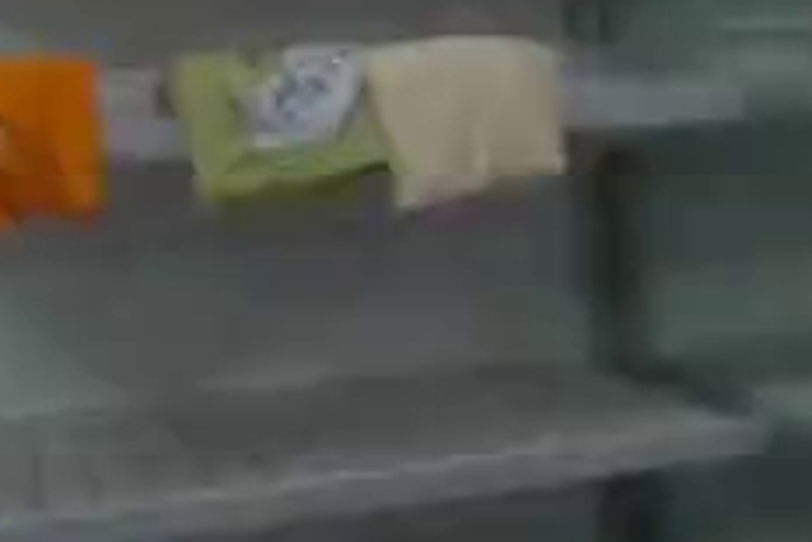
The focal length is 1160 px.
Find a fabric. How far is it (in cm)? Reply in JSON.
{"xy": [463, 92], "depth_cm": 114.4}
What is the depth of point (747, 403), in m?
1.30
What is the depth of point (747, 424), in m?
1.25
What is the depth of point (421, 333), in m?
1.56
